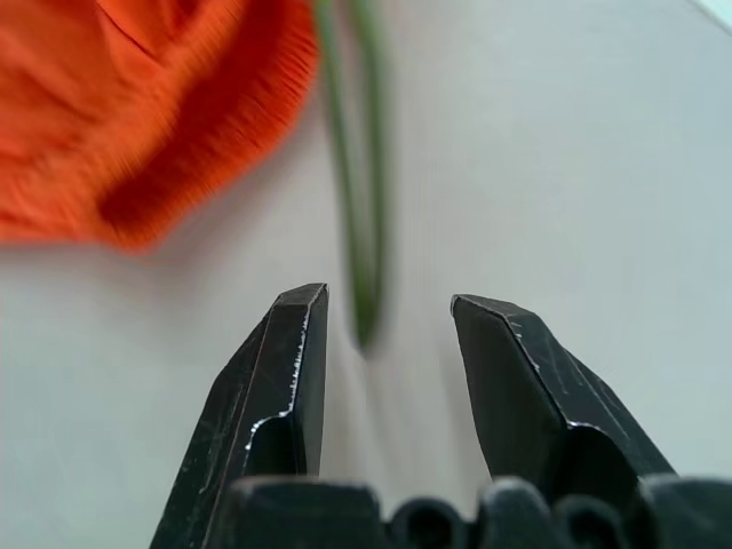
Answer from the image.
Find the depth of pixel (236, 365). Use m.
It's 0.068 m away.
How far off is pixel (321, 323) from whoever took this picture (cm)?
Maybe 8.8 cm.
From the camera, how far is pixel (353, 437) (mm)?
It's roughly 120 mm from the lens.
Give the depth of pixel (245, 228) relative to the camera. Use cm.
Maybe 13.3 cm.
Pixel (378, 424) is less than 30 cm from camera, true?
yep
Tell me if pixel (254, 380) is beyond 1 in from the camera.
yep
